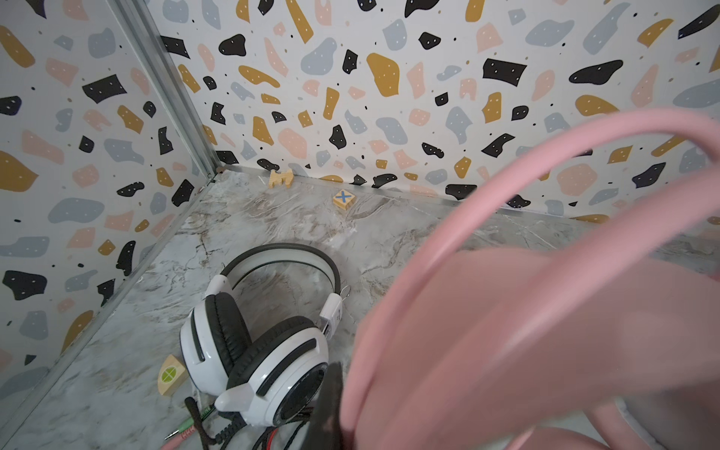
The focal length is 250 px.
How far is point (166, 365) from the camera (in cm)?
29.6
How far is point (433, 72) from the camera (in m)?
0.35
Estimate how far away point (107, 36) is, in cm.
35.6
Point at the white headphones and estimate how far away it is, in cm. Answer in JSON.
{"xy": [263, 377], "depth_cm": 21.5}
